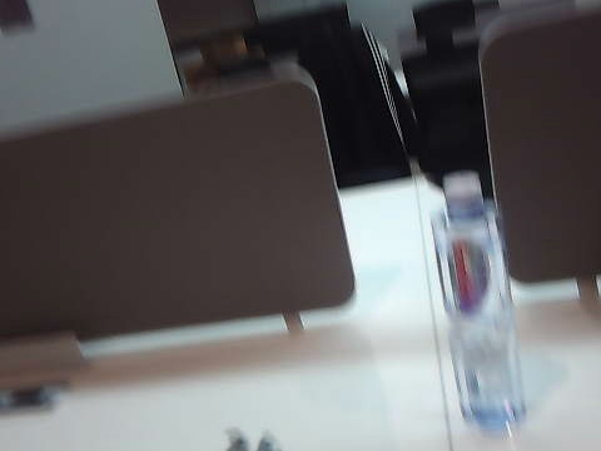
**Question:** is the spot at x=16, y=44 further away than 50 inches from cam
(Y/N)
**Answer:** Y.

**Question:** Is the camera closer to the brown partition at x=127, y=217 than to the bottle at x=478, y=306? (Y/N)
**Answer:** N.

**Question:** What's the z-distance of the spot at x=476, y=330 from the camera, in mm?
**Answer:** Roughly 521 millimetres.

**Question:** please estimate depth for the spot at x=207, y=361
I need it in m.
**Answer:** Maybe 0.803 metres.

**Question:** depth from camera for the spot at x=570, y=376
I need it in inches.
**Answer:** Roughly 23.6 inches from the viewpoint.

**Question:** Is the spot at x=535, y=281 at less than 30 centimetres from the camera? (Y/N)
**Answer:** N.

